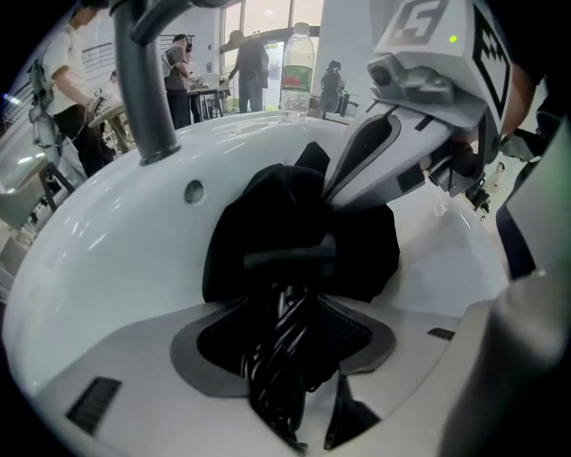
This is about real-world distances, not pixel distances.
**Let me check the distance from the spot at pixel (189, 174) to the spot at pixel (380, 187).**
I'd say 13.4 centimeters.

**Depth check: which is nearer the camera, the spot at pixel (244, 173) or the spot at pixel (170, 231)?**
The spot at pixel (170, 231) is closer to the camera.

**Please estimate how far the spot at pixel (385, 153) lies from the spot at pixel (274, 114).**
Roughly 29.1 centimeters in a straight line.

**Could you figure out which of the spot at pixel (385, 153) and the spot at pixel (274, 114) is farther away?**
Probably the spot at pixel (274, 114).

**Estimate how far from the lens the spot at pixel (189, 174) is.**
I'd say 8.7 centimeters.

**The spot at pixel (170, 231) to the spot at pixel (244, 173), how far?**
Somewhere around 9.0 centimeters.

**From this vantage point, how far off is the spot at pixel (312, 120)?**
I'd estimate 24.5 centimeters.

